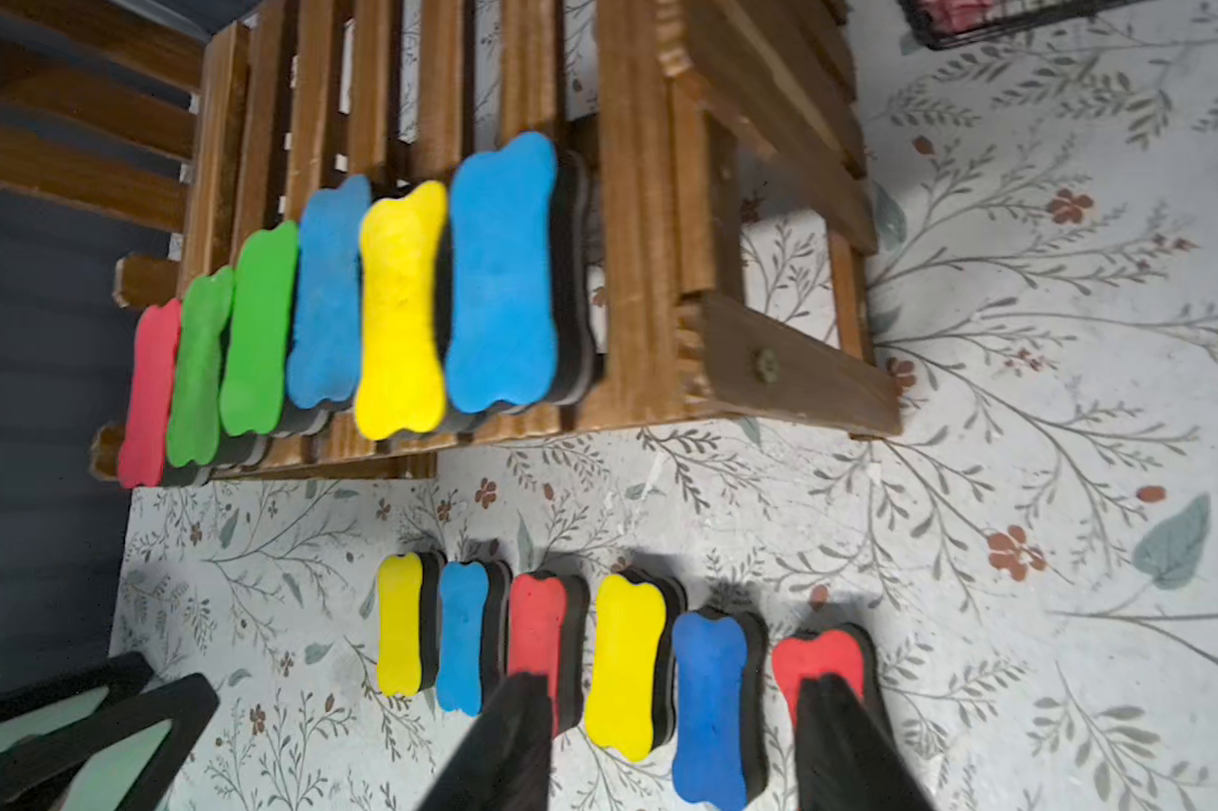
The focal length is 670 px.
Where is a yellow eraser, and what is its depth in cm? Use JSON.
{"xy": [412, 571], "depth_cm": 40.2}
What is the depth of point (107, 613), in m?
0.642
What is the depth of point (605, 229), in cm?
19.4
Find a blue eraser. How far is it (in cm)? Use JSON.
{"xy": [718, 642], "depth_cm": 29.1}
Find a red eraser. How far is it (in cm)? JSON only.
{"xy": [159, 330], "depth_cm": 28.3}
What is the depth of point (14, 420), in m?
0.598
